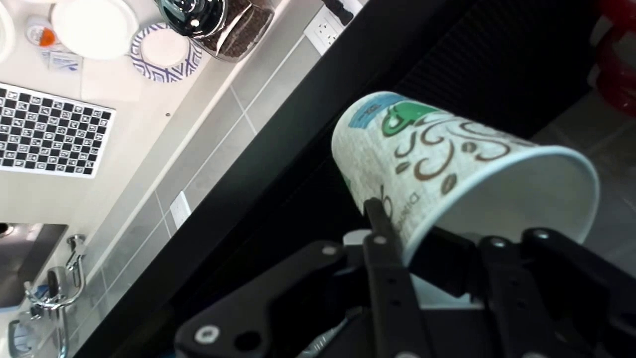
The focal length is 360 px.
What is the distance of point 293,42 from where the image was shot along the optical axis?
2.523 ft

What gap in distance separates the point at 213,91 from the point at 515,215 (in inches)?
33.08

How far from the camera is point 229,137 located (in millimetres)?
855

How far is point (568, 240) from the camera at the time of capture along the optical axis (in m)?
0.119

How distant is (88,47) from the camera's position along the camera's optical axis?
0.767m

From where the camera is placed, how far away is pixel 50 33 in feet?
2.272

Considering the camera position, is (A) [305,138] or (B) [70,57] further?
(B) [70,57]

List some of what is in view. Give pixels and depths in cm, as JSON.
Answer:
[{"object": "cup", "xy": [422, 144], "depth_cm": 14.6}]

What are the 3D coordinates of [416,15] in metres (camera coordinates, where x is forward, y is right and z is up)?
(0.217, 0.057, 0.099)

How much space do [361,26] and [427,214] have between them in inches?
6.38

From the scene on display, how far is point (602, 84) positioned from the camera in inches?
13.46

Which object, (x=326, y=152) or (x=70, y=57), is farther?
(x=70, y=57)

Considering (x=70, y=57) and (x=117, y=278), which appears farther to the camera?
(x=117, y=278)

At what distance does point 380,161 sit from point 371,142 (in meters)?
0.015

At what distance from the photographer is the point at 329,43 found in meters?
0.711

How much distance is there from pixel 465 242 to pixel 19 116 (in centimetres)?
98.3

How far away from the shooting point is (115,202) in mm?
1139

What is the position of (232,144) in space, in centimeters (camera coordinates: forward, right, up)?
(84.5, -20.3, 8.6)
